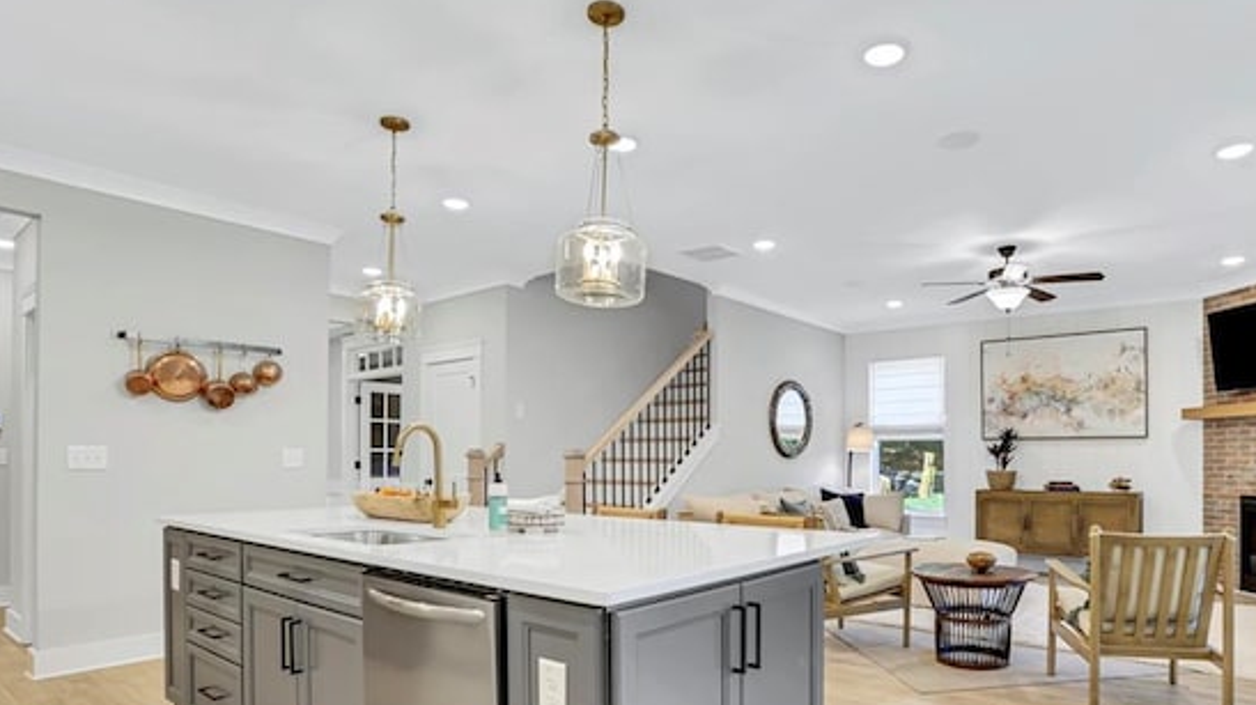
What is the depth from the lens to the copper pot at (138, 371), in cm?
438.7
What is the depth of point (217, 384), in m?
4.70
